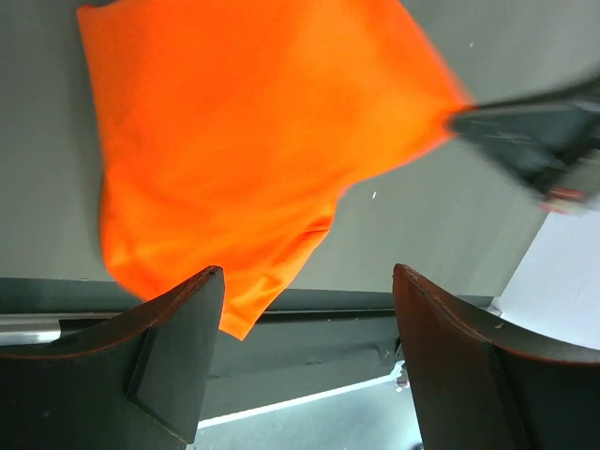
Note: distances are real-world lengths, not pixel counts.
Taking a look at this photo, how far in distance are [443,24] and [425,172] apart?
0.155 m

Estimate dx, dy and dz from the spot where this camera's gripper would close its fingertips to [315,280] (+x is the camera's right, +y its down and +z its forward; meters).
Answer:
(0.011, 0.040, 0.246)

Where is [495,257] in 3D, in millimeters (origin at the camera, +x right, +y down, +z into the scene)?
(357, 59, 681)

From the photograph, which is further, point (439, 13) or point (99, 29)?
point (439, 13)

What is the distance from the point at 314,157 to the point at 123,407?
22.0 centimetres

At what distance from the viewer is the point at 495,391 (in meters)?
0.066

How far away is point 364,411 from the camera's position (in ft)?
1.999

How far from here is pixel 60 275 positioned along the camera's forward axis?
0.237 meters

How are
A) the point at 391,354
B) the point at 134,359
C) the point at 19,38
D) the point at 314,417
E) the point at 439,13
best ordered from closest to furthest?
the point at 134,359, the point at 19,38, the point at 439,13, the point at 314,417, the point at 391,354

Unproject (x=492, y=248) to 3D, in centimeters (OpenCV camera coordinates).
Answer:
(33.7, 4.2, 65.3)

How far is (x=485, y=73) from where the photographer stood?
41.2 cm

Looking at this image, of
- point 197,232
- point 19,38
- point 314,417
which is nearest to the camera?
point 19,38

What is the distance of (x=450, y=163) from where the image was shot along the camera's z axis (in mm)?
451

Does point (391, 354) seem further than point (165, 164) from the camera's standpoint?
Yes

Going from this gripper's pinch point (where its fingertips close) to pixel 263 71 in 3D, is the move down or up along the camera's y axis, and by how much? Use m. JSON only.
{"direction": "up", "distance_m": 0.114}

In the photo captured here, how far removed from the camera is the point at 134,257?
0.245m

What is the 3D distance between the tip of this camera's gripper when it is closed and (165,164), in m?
0.128

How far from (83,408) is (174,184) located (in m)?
0.188

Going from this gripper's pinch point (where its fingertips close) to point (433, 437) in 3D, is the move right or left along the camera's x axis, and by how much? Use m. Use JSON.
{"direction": "right", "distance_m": 0.035}

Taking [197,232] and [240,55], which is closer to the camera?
[240,55]

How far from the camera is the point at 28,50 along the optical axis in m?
0.180

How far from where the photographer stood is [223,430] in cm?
40.9

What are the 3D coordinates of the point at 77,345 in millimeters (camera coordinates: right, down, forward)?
(-42, 22, 68)

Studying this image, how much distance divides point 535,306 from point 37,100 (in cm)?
92.1

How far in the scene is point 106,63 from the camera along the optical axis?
0.642ft

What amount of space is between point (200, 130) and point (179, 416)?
0.559 ft

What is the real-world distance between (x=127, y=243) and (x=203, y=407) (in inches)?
8.53
